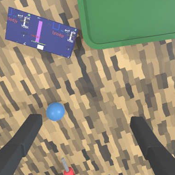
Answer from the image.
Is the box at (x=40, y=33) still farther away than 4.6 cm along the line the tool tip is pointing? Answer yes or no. yes
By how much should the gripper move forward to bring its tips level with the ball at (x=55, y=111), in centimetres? roughly 7.2 cm
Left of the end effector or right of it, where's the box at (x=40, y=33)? left
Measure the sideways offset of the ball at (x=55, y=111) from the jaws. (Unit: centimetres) 4.7 cm left
